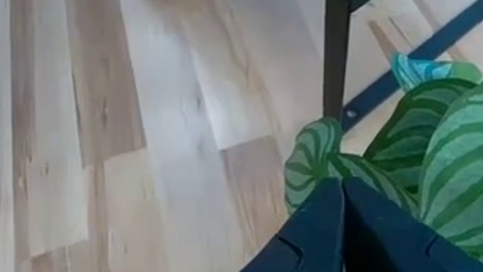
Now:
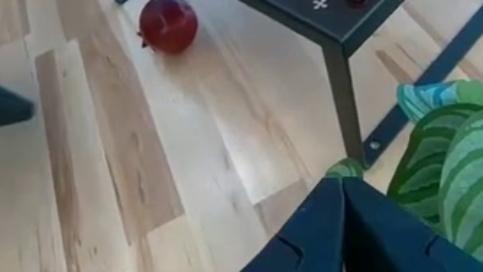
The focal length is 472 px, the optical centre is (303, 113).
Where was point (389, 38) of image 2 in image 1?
[384, 11]
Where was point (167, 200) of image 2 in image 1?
[129, 130]
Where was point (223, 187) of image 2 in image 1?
[191, 127]
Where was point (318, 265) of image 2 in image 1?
on the gripper
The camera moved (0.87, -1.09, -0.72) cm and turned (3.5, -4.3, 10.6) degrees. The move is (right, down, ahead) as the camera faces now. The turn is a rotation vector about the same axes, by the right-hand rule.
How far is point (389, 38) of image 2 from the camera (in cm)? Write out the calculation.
Match in image 1: (384, 11)
Lens distortion: small
With the camera's turn undone = (384, 11) rotated by (-3.5, 4.3, -10.6) degrees = (402, 23)
Parallax in y = 23 - 38 = -15 px
Pixels from centre = 23 - 113 = -90 px
Depth = (focal length × move down - pixels from centre × move ahead) / parallax = (472 × (-1.09) - (-90) × (-0.72)) / (-15) = (-514.48 - 64.8) / (-15) = -579.28 / (-15) = 38.6 cm
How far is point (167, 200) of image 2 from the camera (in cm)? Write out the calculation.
Match in image 1: (129, 130)
Lens distortion: small
With the camera's turn undone = (129, 130) rotated by (-3.5, 4.3, -10.6) degrees = (176, 186)
Parallax in y = 186 - 200 = -14 px
Pixels from centre = 186 - 113 = 73 px
Depth = (focal length × move down - pixels from centre × move ahead) / parallax = (472 × (-1.09) - 73 × (-0.72)) / (-14) = (-514.48 - (-52.56)) / (-14) = -461.92 / (-14) = 33.0 cm
